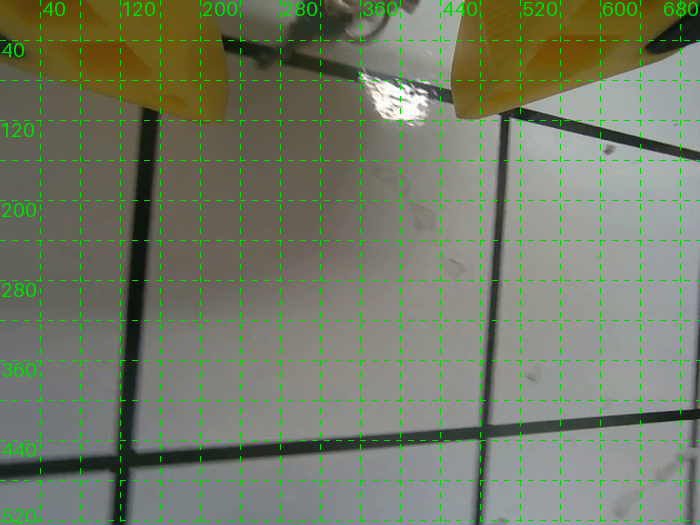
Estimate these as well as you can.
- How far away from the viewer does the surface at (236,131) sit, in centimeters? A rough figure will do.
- About 11 cm
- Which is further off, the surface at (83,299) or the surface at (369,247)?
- The surface at (369,247)
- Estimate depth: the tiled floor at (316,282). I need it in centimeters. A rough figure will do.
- About 11 cm
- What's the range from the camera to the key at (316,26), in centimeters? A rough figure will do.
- About 11 cm
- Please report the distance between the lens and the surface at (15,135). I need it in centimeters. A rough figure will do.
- About 9 cm
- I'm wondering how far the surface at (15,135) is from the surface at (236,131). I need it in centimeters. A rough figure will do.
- About 5 cm
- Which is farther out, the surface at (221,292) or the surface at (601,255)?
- The surface at (601,255)
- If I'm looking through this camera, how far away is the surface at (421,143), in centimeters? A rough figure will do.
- About 12 cm
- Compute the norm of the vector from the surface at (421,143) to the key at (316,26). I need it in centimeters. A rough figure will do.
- About 4 cm
